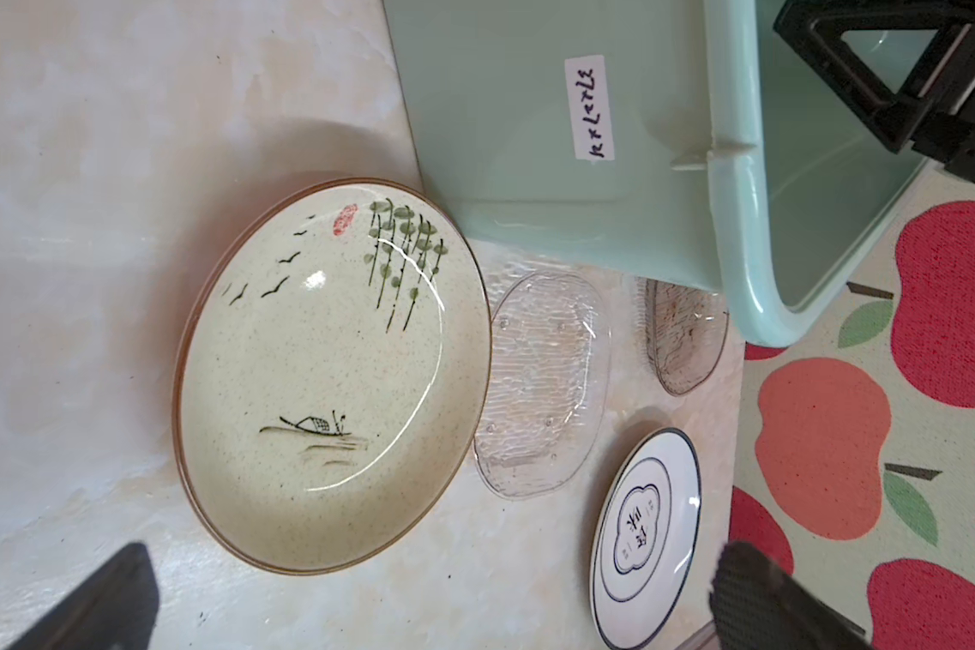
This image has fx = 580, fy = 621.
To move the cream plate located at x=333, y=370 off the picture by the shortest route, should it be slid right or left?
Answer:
left
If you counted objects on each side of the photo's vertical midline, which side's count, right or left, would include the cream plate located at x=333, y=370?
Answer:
left
